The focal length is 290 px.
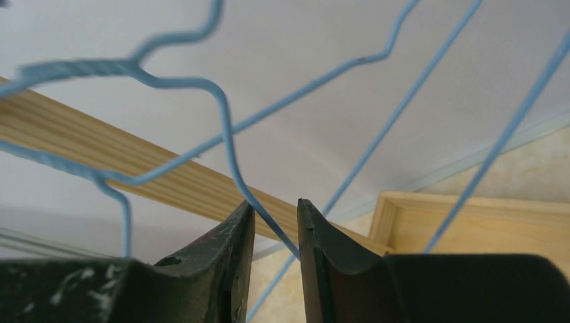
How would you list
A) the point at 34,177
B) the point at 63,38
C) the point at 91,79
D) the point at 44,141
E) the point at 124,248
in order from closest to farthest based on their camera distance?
1. the point at 44,141
2. the point at 63,38
3. the point at 91,79
4. the point at 34,177
5. the point at 124,248

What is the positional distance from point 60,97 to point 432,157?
61.8cm

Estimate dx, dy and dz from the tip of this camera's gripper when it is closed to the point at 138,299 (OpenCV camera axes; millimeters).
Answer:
(-14, -4, -114)

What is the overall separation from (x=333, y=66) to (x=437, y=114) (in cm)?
19.1

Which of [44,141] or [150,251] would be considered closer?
[44,141]

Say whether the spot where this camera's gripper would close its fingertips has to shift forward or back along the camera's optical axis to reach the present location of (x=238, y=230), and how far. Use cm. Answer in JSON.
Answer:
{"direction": "back", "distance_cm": 4.8}

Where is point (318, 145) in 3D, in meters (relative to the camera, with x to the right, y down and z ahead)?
(0.059, -0.031, 0.513)

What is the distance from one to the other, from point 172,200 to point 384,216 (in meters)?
0.387

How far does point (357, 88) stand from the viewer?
423mm

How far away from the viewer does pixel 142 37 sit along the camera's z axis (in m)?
0.365

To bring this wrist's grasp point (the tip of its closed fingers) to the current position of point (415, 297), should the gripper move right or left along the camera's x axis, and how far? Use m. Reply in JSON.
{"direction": "right", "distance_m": 0.018}

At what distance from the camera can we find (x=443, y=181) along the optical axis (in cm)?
52.3

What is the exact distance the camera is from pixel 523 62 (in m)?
0.389

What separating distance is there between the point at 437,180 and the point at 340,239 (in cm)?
51.3

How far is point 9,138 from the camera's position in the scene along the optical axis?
0.200 m

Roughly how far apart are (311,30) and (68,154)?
0.950 ft

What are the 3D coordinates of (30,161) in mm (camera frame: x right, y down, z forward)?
(-465, -3, 524)

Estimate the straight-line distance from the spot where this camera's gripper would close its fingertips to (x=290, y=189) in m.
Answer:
0.463

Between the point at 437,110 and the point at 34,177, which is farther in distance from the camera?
the point at 34,177

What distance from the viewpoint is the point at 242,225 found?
0.106 meters

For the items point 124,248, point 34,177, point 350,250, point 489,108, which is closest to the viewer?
point 350,250

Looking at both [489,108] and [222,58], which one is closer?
[222,58]

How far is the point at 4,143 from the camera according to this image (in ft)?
0.653

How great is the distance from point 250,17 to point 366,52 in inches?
6.14

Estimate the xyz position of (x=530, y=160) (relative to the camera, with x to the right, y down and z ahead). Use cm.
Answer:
(37.4, -0.5, 43.9)

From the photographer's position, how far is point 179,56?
385 millimetres

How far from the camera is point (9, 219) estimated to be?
2.184 feet
